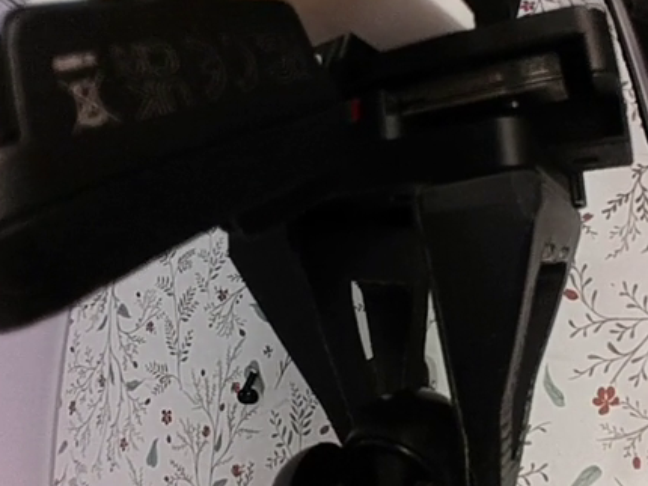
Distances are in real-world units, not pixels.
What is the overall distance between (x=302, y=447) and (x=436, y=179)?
370mm

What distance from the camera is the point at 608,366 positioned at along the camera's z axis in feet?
0.990

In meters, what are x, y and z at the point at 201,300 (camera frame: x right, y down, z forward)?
(-0.129, 0.059, 0.525)

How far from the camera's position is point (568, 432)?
30.1 cm

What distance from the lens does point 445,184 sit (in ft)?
0.274

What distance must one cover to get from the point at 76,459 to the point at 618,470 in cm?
59.3

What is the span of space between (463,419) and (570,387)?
0.266m

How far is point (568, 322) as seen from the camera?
327 millimetres

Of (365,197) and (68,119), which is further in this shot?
(365,197)

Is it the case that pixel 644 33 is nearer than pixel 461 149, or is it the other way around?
pixel 461 149

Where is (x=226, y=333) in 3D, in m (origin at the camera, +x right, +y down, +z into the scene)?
(-0.095, 0.087, 0.490)

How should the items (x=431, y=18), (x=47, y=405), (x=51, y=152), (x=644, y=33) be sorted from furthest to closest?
(x=47, y=405)
(x=644, y=33)
(x=431, y=18)
(x=51, y=152)

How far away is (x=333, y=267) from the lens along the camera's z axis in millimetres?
112

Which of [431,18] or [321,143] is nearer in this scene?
[321,143]

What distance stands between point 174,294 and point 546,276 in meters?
0.488

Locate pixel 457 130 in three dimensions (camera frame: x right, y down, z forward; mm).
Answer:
(22, -19, 83)

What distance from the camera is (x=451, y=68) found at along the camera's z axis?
0.086 metres

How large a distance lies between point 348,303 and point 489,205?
0.044m

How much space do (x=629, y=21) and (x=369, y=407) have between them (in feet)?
1.444

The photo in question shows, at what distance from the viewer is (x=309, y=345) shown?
0.359 ft

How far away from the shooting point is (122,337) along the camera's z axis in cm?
57.7

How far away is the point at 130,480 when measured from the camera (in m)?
0.499

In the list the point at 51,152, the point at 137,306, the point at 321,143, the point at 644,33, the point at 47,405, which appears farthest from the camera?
the point at 47,405
